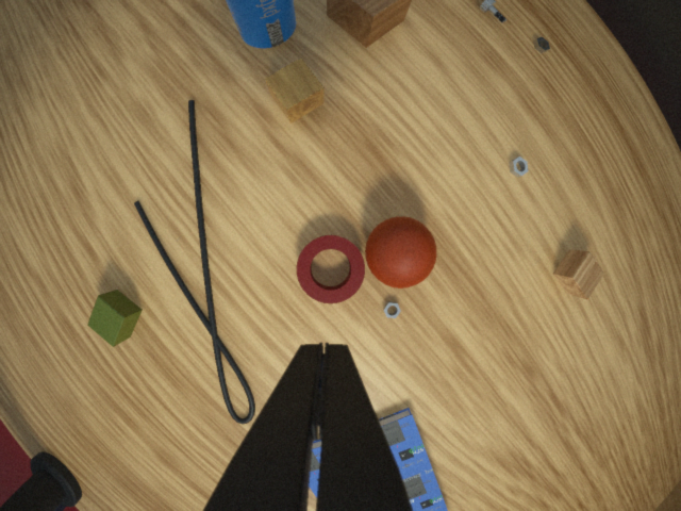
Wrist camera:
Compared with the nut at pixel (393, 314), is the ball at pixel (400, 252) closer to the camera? Yes.
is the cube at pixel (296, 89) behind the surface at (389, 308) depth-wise No.
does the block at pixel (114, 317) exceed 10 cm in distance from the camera Yes.
